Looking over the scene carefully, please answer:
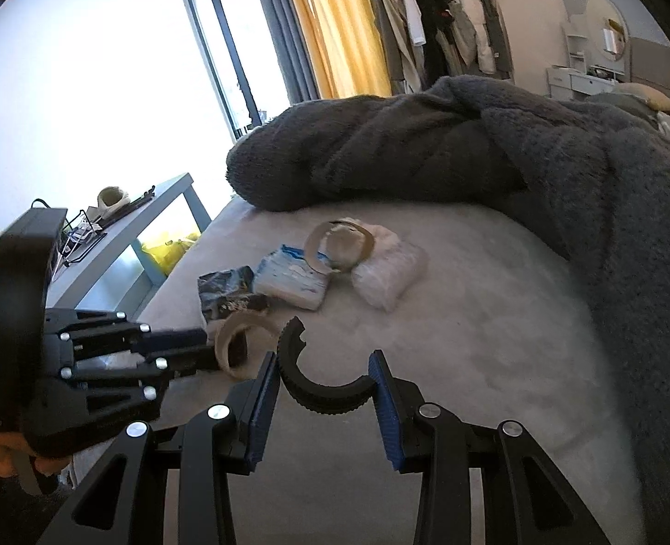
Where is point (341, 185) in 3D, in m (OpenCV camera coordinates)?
(0.008, -0.104, 0.330)

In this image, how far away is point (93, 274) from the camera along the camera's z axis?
47.0 cm

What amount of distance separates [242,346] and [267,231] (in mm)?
187

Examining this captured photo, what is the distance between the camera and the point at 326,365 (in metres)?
0.17

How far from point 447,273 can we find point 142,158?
161.9 centimetres

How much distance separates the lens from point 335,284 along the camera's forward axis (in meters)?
0.23

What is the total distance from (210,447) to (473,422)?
0.13m

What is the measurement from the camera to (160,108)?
128.7 cm

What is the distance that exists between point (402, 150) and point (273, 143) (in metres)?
0.15

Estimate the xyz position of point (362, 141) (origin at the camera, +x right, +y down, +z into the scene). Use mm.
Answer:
(32, -148, 295)

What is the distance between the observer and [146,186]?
48.87 inches

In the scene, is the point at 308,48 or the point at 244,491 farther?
the point at 308,48

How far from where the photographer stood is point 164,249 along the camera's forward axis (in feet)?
3.71

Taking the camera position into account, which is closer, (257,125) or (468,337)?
(468,337)

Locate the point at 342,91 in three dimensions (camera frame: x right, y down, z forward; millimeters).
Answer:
(60, -1162, 1559)

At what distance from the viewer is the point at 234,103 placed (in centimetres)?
193.6

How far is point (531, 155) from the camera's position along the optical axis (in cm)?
19.3

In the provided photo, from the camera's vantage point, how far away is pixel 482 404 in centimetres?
13.0

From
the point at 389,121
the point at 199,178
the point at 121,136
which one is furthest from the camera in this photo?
the point at 199,178

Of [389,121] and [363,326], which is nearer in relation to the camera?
[363,326]

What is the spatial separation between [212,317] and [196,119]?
6.682 ft

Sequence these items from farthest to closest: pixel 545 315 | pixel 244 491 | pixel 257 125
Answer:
pixel 257 125, pixel 545 315, pixel 244 491

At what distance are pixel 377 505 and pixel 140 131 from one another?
176.2cm
